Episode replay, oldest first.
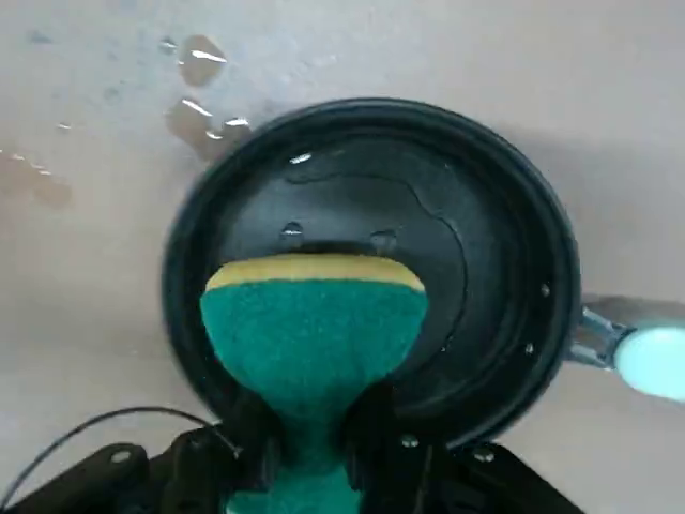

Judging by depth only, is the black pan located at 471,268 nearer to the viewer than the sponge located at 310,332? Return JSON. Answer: {"value": false}
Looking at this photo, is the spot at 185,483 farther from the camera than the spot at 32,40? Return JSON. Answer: {"value": false}
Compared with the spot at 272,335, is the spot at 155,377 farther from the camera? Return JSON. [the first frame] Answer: {"value": true}
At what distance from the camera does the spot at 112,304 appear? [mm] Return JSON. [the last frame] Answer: {"value_mm": 199}
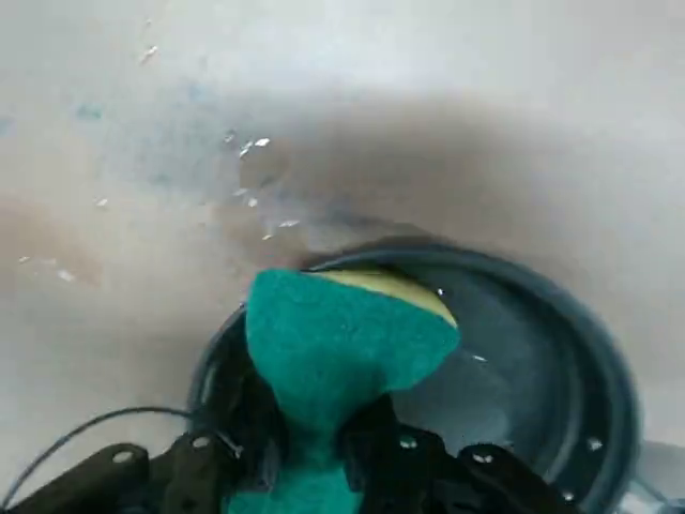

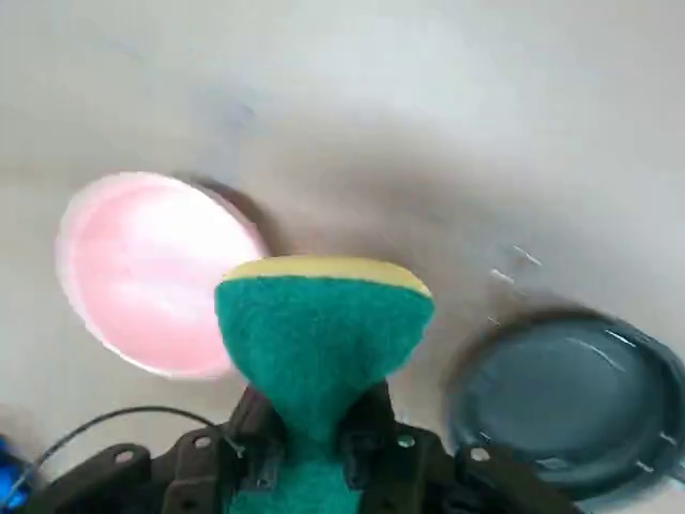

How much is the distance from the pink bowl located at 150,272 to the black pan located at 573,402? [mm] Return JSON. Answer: {"value_mm": 325}
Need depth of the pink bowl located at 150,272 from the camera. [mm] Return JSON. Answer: {"value_mm": 297}
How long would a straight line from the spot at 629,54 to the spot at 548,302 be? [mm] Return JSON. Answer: {"value_mm": 157}
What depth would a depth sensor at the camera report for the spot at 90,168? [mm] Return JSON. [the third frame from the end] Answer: {"value_mm": 177}
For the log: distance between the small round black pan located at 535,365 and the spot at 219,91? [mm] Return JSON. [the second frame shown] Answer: {"value_mm": 156}
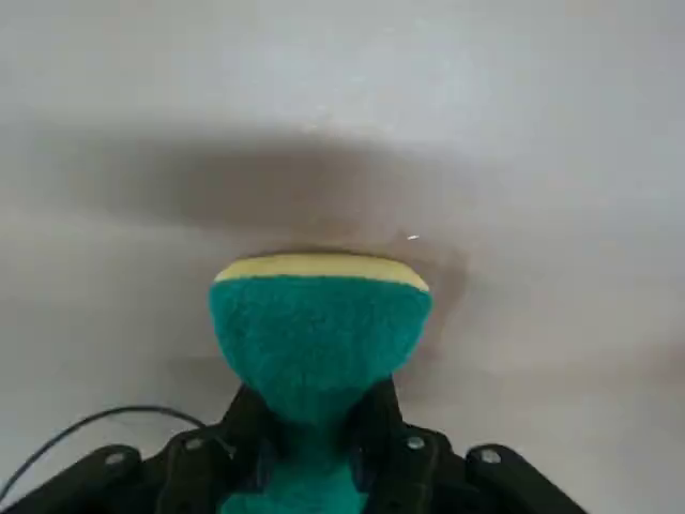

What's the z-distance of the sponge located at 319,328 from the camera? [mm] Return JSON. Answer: {"value_mm": 123}
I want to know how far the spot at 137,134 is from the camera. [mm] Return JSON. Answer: {"value_mm": 147}
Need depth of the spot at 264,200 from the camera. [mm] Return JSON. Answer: {"value_mm": 156}
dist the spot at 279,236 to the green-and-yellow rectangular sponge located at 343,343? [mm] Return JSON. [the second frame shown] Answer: {"value_mm": 55}
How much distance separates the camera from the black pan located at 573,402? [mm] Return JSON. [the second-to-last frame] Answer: {"value_mm": 305}
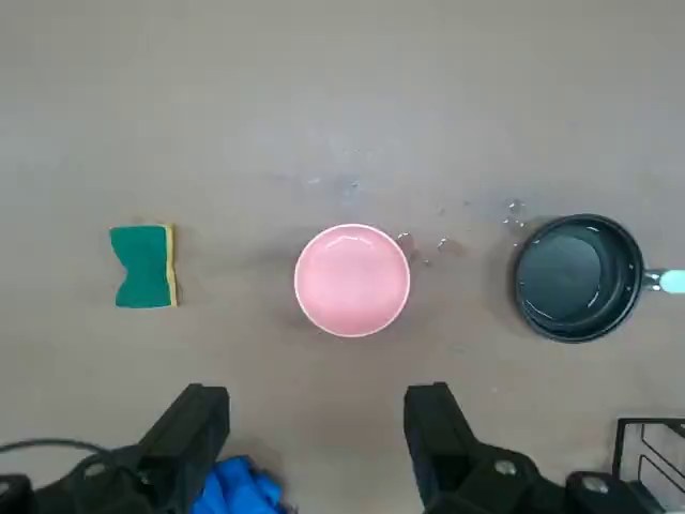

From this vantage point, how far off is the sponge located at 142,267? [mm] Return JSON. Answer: {"value_mm": 515}
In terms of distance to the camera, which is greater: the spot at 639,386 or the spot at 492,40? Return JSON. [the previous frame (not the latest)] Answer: {"value": "spot at 639,386"}
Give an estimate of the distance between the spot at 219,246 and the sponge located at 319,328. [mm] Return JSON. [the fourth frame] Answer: {"value_mm": 61}
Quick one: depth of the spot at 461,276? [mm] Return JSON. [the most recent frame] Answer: {"value_mm": 541}
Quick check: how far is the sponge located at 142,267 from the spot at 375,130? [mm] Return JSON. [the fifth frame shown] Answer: {"value_mm": 336}
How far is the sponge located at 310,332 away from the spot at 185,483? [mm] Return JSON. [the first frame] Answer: {"value_mm": 50}
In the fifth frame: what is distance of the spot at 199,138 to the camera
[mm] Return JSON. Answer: {"value_mm": 511}
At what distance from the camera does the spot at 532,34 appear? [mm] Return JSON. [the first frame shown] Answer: {"value_mm": 153}
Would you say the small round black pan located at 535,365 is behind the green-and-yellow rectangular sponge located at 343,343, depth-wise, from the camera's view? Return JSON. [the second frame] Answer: {"value": true}
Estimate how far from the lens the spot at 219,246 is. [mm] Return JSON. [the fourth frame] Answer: {"value_mm": 160}
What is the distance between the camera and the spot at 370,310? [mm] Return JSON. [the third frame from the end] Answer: {"value_mm": 118}
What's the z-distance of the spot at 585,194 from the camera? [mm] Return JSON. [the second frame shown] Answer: {"value_mm": 144}
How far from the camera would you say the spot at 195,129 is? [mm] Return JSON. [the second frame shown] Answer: {"value_mm": 144}
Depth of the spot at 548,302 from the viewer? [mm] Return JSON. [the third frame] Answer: {"value_mm": 286}
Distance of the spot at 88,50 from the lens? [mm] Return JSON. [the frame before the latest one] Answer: {"value_mm": 139}
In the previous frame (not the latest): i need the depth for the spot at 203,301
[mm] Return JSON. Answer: {"value_mm": 167}
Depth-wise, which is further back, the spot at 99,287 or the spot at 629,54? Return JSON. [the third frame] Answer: {"value": "spot at 99,287"}
